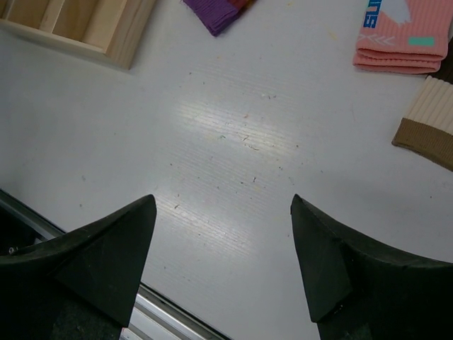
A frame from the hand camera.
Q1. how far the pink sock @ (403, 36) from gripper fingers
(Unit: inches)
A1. 10.5 inches

